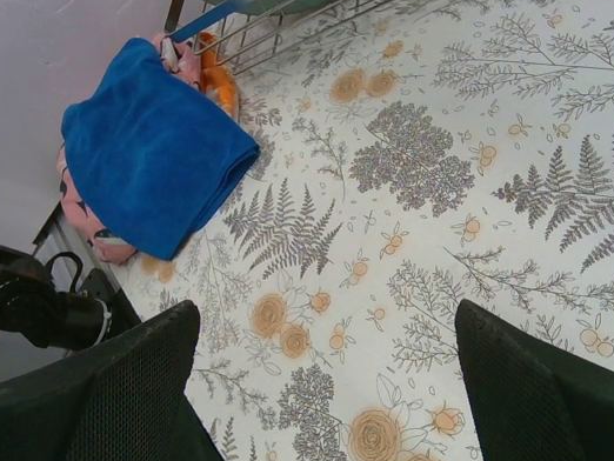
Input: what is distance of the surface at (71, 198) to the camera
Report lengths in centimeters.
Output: 59.3 centimeters.
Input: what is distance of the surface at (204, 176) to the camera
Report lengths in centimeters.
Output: 50.4 centimeters.
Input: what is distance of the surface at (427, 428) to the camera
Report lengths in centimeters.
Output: 29.0 centimeters.
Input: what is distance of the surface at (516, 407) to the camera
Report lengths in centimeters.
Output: 9.6 centimeters.
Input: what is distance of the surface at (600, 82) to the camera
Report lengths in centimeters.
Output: 30.8 centimeters.
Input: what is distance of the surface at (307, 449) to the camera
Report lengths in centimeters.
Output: 33.7 centimeters.
